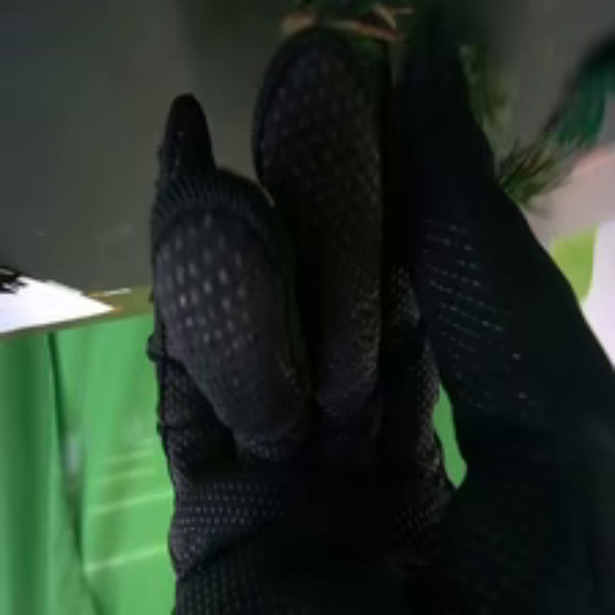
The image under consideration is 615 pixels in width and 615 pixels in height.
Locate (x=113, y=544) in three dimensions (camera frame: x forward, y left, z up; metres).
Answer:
(1.017, 0.651, -0.446)

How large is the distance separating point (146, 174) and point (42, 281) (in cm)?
14.7

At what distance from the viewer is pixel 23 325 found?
0.333 metres

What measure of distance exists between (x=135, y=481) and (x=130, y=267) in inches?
38.44

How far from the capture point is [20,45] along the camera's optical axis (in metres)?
0.087

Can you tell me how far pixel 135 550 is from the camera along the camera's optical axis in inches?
40.14

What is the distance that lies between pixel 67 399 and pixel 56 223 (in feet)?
3.580

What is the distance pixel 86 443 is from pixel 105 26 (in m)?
1.193

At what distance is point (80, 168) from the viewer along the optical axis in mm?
133

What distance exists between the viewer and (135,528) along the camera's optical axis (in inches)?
40.34

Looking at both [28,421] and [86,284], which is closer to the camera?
[86,284]

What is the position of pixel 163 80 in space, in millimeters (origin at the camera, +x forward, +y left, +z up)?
(107, 51, 44)

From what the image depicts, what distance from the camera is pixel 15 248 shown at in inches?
6.97

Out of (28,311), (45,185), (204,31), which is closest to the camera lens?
(204,31)

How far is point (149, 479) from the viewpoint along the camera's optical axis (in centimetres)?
103.8

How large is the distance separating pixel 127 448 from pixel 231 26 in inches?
45.37

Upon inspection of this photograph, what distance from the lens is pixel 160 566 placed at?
1.019 metres

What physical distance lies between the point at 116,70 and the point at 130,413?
1.111 meters

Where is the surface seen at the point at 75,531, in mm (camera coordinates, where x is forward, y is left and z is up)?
(1004, 768, -415)

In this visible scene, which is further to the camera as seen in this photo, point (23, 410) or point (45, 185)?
point (23, 410)

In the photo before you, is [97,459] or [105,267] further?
[97,459]

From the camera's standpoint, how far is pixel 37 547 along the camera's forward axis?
3.134 ft

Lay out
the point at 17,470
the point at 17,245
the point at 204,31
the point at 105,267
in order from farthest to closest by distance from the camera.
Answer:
the point at 17,470
the point at 105,267
the point at 17,245
the point at 204,31
